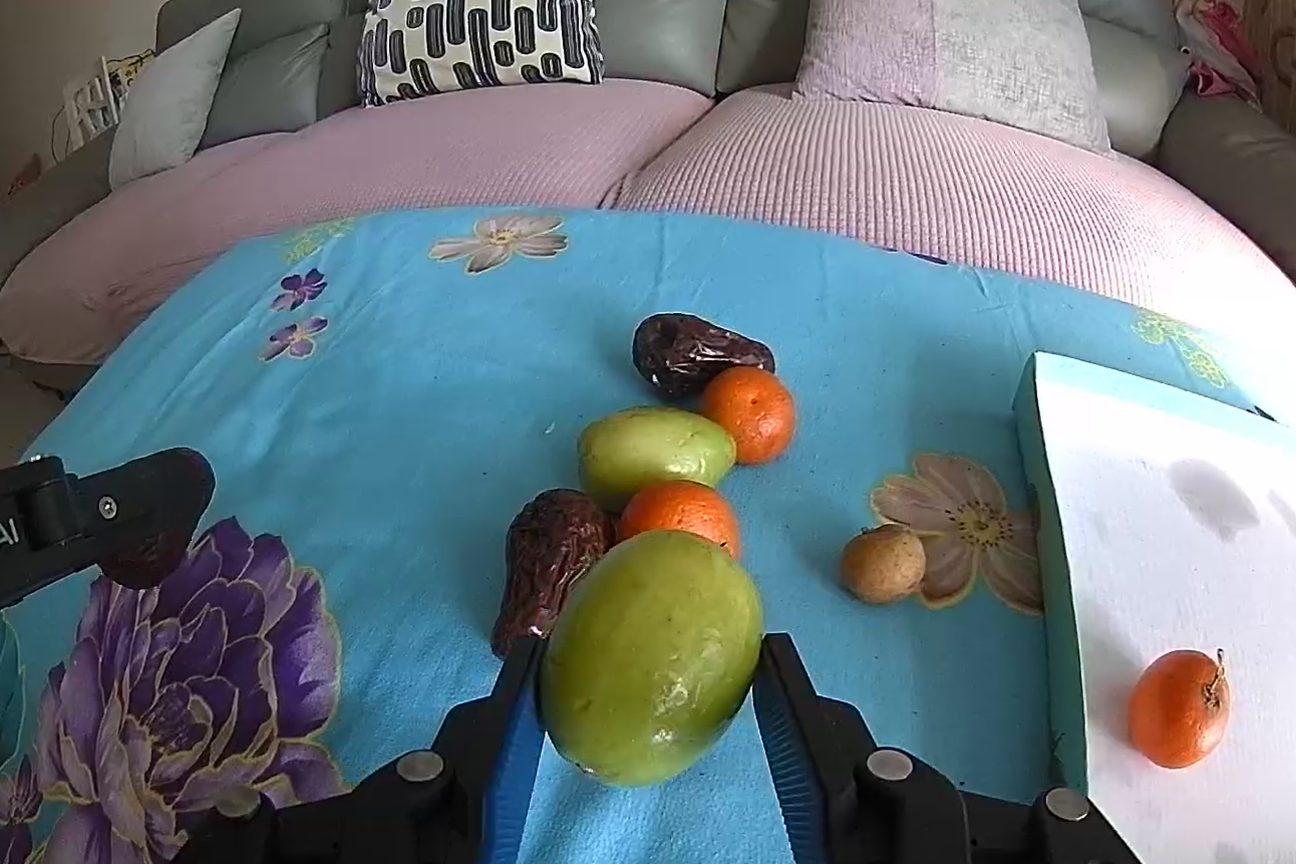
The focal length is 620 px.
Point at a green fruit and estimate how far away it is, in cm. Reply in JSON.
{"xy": [651, 655], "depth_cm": 10.0}
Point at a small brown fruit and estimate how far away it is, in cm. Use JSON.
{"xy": [886, 561], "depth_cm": 17.2}
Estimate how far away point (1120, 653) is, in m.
0.156
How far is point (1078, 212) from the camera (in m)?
0.375
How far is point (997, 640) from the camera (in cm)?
17.0
